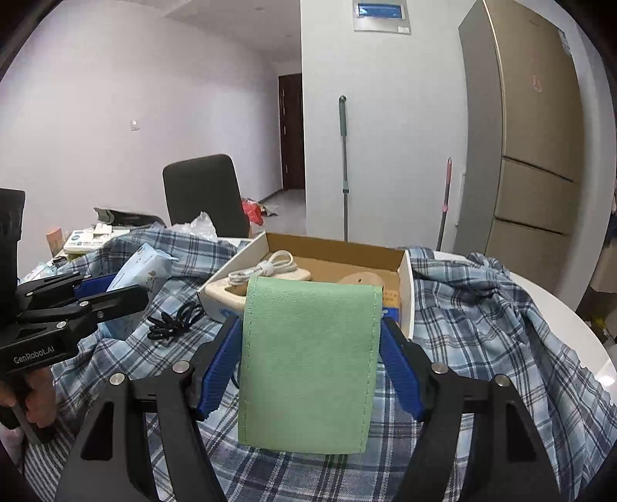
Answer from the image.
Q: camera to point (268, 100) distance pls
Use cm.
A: 315.1 cm
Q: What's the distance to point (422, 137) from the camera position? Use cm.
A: 106.7 cm
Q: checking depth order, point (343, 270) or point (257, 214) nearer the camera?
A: point (343, 270)
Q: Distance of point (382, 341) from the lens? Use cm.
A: 10.8 cm
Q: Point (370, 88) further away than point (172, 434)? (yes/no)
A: yes
